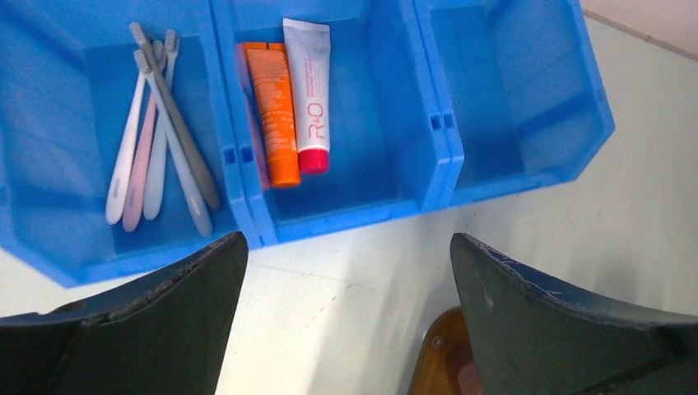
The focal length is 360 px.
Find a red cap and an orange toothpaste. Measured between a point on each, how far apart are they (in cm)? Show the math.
Red cap: at (314, 156), depth ≈ 33.7 cm
Orange toothpaste: at (267, 61), depth ≈ 35.7 cm
Offset across the image ≈ 11.1 cm
Depth offset = 35.7 - 33.7 = 2.0 cm
Straight-line distance = sqrt(offset across the image^2 + depth offset^2) = sqrt(11.1^2 + 2.0^2) = 11.3 cm
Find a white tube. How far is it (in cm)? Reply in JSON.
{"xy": [306, 36], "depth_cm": 36.7}
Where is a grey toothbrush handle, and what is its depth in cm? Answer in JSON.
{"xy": [197, 164], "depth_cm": 33.2}
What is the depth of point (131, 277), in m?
0.31
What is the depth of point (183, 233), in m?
0.34
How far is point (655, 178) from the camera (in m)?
0.43
